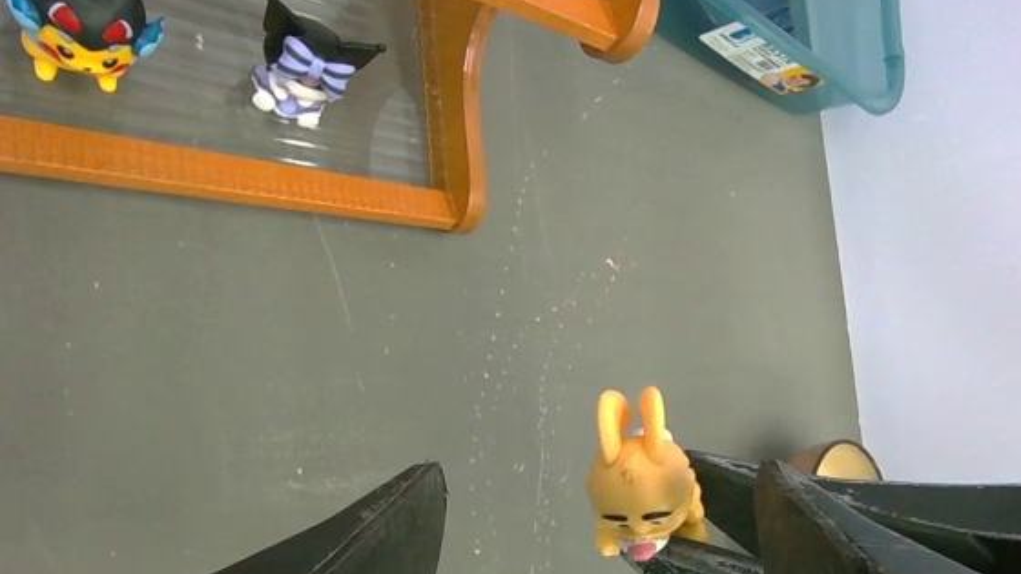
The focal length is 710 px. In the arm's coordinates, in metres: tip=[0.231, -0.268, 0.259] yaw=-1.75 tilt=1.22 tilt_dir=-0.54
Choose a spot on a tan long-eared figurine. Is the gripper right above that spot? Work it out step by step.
Tan long-eared figurine: pixel (642, 481)
Going straight down, the gripper lands at: (597, 478)
Gap right in the image ≈ 0.007 m
Gap up in the image ≈ 0.000 m
Image right, in the arm's axes = (cos(yaw), sin(yaw)) = (cos(-1.75), sin(-1.75)) = (-0.178, -0.984)
Image up, in the arm's axes = (-sin(yaw), cos(yaw)) = (0.984, -0.178)
Move = gap right * image right + gap up * image up = 0.007 * (-0.178, -0.984) + 0.000 * (0.984, -0.178) = (-0.001, -0.007) m
New position = tip + move = (0.231, -0.268) + (-0.001, -0.007) = (0.230, -0.275) m
Distance to move = sqrt((-0.001)^2 + (-0.007)^2) = 0.007 m
Lined up (within 0.02 m)? 0.007 < 0.02, so yes
